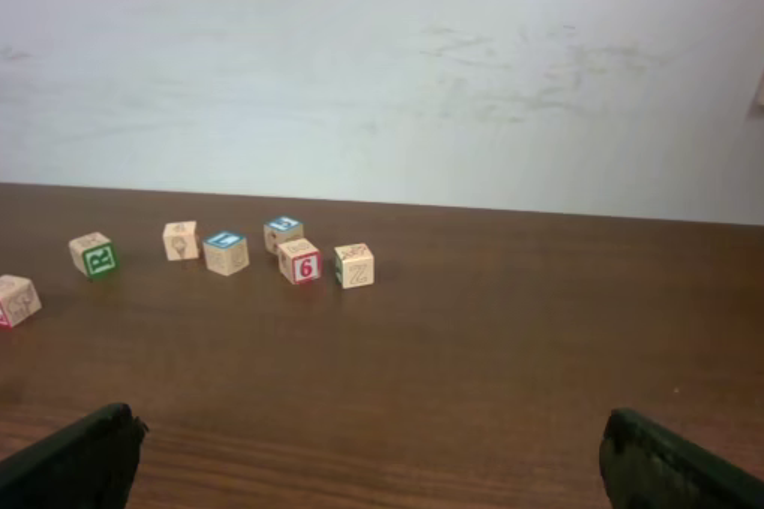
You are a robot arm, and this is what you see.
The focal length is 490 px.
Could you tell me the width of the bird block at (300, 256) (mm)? 40
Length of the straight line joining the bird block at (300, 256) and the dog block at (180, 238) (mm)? 132
